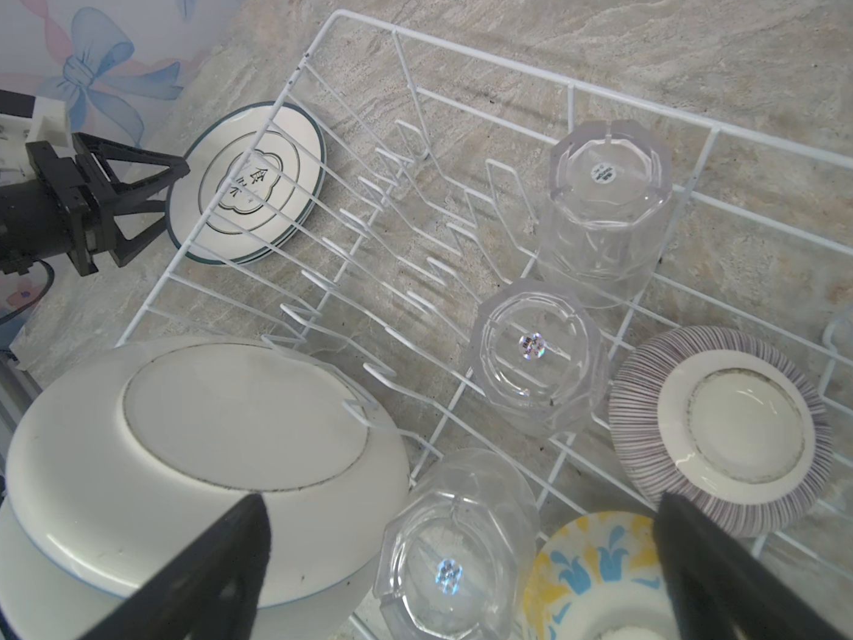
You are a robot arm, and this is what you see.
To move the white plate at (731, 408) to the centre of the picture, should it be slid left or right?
left
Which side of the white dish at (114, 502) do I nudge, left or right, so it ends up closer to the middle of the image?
left
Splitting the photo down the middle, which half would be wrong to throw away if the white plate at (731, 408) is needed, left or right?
right
